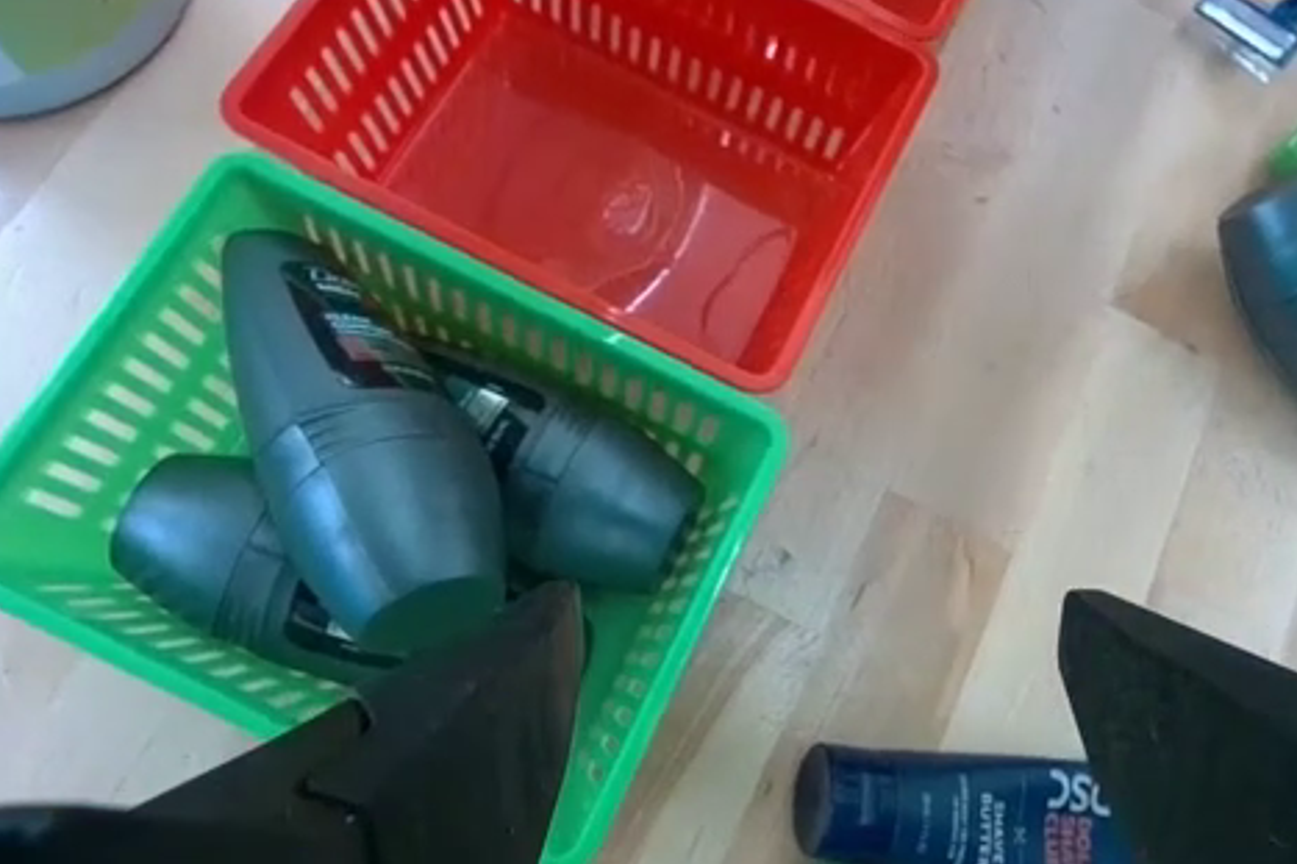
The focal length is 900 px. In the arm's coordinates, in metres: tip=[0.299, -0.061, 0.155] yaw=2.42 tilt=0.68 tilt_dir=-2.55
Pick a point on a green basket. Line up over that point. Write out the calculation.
Green basket: at (54, 526)
Where the gripper would land: (676, 695)
Gap right in the picture ≈ -0.147 m
Gap up in the picture ≈ 0.034 m
Picture right, in the arm's axes = (cos(yaw), sin(yaw)) = (cos(2.42), sin(2.42)) = (-0.751, 0.661)
Picture up, in the arm's axes = (-sin(yaw), cos(yaw)) = (-0.661, -0.751)
Move = gap right * picture right + gap up * picture up = -0.147 * (-0.751, 0.661) + 0.034 * (-0.661, -0.751) = (0.088, -0.123) m
New position = tip + move = (0.299, -0.061) + (0.088, -0.123) = (0.387, -0.184) m
Distance to move = sqrt(0.088^2 + (-0.123)^2) = 0.151 m
Already lined up (within 0.02 m)? 0.151 >= 0.02, so no
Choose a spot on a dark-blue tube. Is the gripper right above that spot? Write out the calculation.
Dark-blue tube: at (976, 826)
Where the gripper would land: (676, 695)
Gap right in the picture ≈ 0.075 m
Gap up in the picture ≈ -0.034 m
Picture right, in the arm's axes = (cos(yaw), sin(yaw)) = (cos(2.42), sin(2.42)) = (-0.751, 0.661)
Picture up, in the arm's axes = (-sin(yaw), cos(yaw)) = (-0.661, -0.751)
Move = gap right * picture right + gap up * picture up = 0.075 * (-0.751, 0.661) + (-0.034) * (-0.661, -0.751) = (-0.034, 0.075) m
New position = tip + move = (0.299, -0.061) + (-0.034, 0.075) = (0.265, 0.014) m
Distance to move = sqrt((-0.034)^2 + 0.075^2) = 0.082 m
Lined up (within 0.02 m)? 0.082 >= 0.02, so no
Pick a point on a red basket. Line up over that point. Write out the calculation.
Red basket: at (598, 165)
Where the gripper would land: (676, 695)
Gap right in the picture ≈ -0.029 m
Gap up in the picture ≈ 0.161 m
Picture right, in the arm's axes = (cos(yaw), sin(yaw)) = (cos(2.42), sin(2.42)) = (-0.751, 0.661)
Picture up, in the arm's axes = (-sin(yaw), cos(yaw)) = (-0.661, -0.751)
Move = gap right * picture right + gap up * picture up = -0.029 * (-0.751, 0.661) + 0.161 * (-0.661, -0.751) = (-0.085, -0.140) m
New position = tip + move = (0.299, -0.061) + (-0.085, -0.140) = (0.214, -0.201) m
Distance to move = sqrt((-0.085)^2 + (-0.140)^2) = 0.164 m
Already lined up (within 0.02 m)? 0.164 >= 0.02, so no
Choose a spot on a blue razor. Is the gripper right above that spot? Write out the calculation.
Blue razor: at (1278, 9)
Where the gripper would land: (676, 695)
Gap right in the picture ≈ 0.216 m
Gap up in the picture ≈ 0.246 m
Picture right, in the arm's axes = (cos(yaw), sin(yaw)) = (cos(2.42), sin(2.42)) = (-0.751, 0.661)
Picture up, in the arm's axes = (-sin(yaw), cos(yaw)) = (-0.661, -0.751)
Move = gap right * picture right + gap up * picture up = 0.216 * (-0.751, 0.661) + 0.246 * (-0.661, -0.751) = (-0.325, -0.042) m
New position = tip + move = (0.299, -0.061) + (-0.325, -0.042) = (-0.026, -0.103) m
Distance to move = sqrt((-0.325)^2 + (-0.042)^2) = 0.328 m
Lined up (within 0.02 m)? 0.328 >= 0.02, so no
